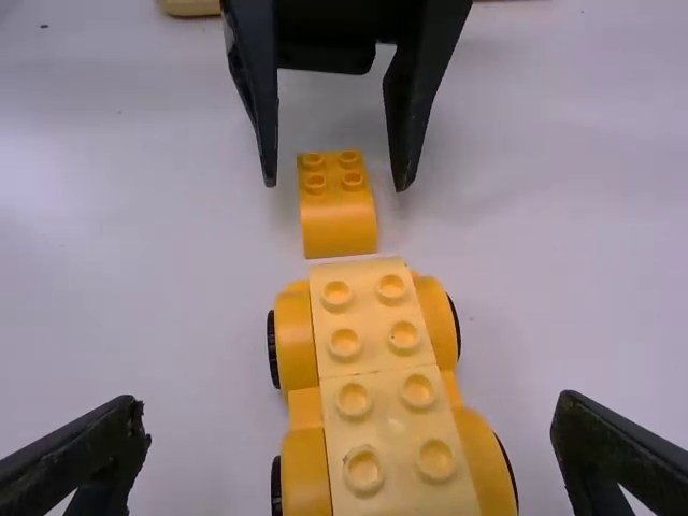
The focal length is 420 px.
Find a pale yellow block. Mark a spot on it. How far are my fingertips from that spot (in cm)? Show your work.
Where the fingertips would meet: pixel (348, 417), depth ≈ 9.5 cm
Pale yellow block: pixel (398, 462), depth ≈ 9.6 cm
Forward = object depth - fingertip depth = 9.6 - 9.5 = 0.1 cm
Right of the fingertips ≈ 1.1 cm
Down from the fingertips ≈ 1.1 cm
Straight-line distance = √(forward² + right² + down²) = √(0.1² + 1.1² + 1.1²) = 1.6 cm
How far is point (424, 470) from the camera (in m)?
0.09
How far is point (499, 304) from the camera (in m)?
0.17
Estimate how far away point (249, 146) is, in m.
0.24
